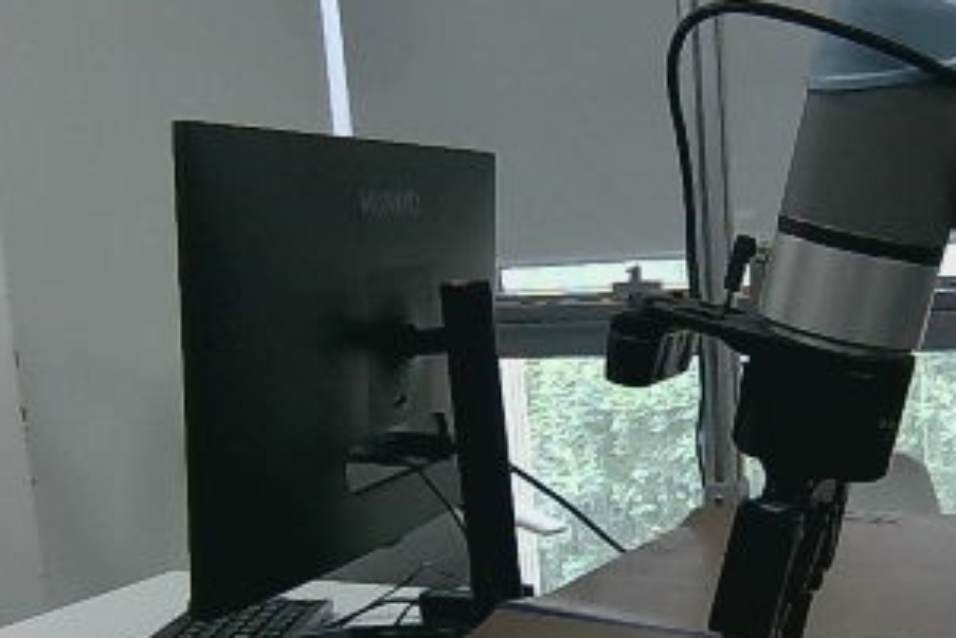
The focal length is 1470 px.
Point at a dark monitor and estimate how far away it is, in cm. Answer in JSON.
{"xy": [322, 245], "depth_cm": 104.5}
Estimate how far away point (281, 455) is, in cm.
100.5
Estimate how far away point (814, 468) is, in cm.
62.5
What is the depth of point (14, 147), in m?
2.13
